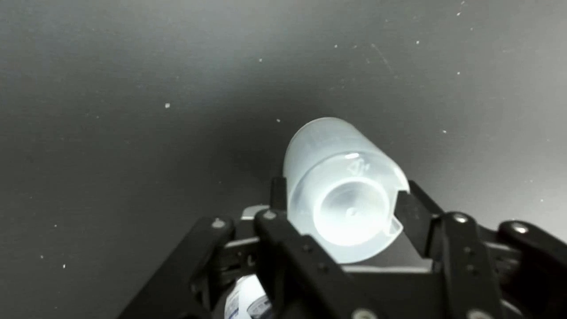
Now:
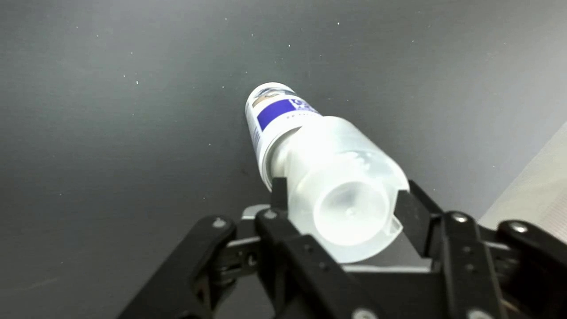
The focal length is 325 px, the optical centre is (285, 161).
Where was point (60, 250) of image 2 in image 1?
out of view
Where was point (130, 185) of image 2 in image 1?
out of view
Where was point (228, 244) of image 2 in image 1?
on the gripper
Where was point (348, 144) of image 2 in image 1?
moved
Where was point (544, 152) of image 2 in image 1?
out of view
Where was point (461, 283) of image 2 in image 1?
on the gripper
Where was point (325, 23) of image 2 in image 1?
hidden
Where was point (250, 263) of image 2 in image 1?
on the gripper
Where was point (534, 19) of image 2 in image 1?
out of view
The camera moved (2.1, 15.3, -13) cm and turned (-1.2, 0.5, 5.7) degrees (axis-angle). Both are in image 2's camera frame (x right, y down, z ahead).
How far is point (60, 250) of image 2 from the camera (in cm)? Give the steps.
Match in image 1: out of view, so can't triangulate
Depth ≈ 37.8 cm
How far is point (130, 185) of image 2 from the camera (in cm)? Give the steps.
Match in image 1: out of view, so can't triangulate
Depth ≈ 36.6 cm
